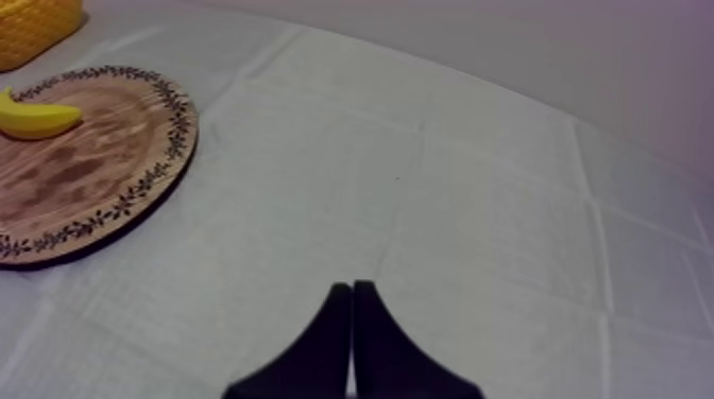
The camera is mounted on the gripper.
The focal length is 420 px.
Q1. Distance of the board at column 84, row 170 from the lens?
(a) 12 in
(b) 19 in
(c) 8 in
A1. a

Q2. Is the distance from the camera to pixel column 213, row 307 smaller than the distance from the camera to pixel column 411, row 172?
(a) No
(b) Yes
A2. b

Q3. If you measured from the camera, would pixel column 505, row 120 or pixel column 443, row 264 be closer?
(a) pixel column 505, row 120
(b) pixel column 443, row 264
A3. b

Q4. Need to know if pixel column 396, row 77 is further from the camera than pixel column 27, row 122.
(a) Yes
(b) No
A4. a

